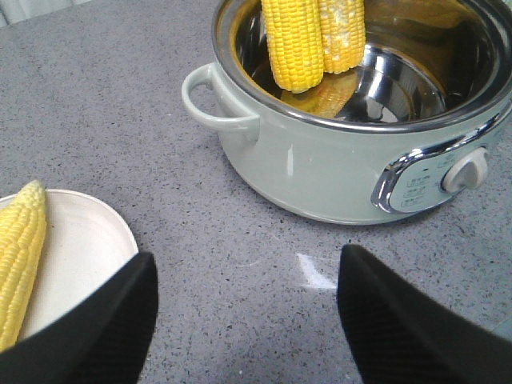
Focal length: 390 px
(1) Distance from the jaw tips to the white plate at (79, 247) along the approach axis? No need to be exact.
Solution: around 20 cm
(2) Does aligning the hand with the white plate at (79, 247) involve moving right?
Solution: no
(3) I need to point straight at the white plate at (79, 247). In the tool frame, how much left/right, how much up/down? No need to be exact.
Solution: left 14 cm, down 11 cm
